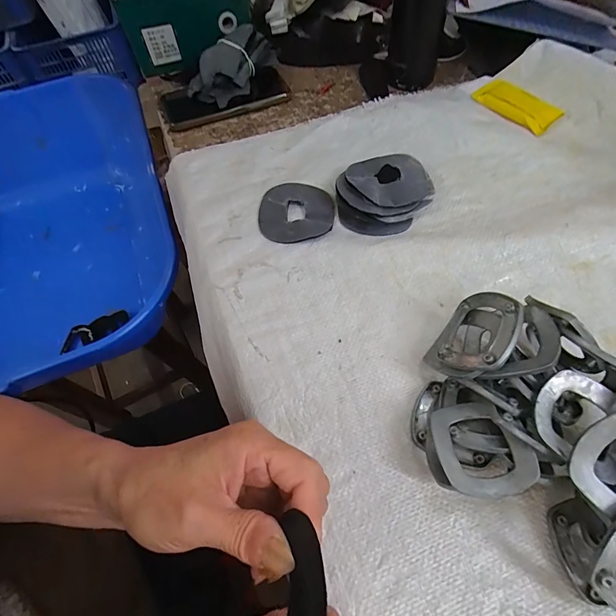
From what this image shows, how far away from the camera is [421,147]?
445 mm

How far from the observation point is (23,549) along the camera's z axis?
0.268 metres

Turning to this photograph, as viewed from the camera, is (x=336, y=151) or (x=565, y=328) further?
(x=336, y=151)

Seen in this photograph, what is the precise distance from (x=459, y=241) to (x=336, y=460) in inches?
9.10

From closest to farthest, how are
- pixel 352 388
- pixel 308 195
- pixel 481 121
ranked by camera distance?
pixel 352 388, pixel 308 195, pixel 481 121

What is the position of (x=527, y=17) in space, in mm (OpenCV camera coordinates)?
(279, -370, 482)

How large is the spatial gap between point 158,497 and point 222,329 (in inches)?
6.72

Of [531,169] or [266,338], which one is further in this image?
[531,169]

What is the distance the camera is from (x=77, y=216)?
2.536 ft

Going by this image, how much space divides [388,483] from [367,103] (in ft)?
1.458

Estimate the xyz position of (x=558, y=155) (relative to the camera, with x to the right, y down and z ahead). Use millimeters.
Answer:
(282, -171, 425)

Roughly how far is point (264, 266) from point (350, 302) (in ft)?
0.292

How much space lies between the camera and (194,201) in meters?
0.415

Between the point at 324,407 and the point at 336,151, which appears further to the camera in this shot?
the point at 336,151

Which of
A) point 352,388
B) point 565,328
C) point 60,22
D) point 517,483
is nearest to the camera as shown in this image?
point 517,483

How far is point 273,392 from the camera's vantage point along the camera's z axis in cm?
30.1

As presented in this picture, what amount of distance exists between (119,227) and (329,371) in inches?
24.85

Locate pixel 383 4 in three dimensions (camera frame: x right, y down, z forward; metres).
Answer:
(0.118, -0.471, 0.587)

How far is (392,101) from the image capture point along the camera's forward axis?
19.01 inches

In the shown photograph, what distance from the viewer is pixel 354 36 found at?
1.928ft

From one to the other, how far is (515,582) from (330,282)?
25.1 centimetres

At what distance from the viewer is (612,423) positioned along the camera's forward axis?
8.45 inches

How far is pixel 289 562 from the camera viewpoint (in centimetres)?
16.6
